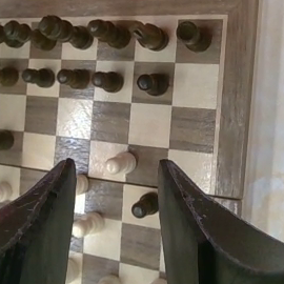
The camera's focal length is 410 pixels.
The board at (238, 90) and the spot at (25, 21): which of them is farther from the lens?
spot at (25, 21)
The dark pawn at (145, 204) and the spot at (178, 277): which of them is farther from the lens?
dark pawn at (145, 204)
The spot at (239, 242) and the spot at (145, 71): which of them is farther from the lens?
spot at (145, 71)
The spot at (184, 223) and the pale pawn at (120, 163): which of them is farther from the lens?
pale pawn at (120, 163)
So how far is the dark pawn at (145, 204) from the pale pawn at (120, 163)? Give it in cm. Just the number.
3.2
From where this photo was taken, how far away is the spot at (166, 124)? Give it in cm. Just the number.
28.8
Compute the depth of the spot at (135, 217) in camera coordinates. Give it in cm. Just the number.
27.2
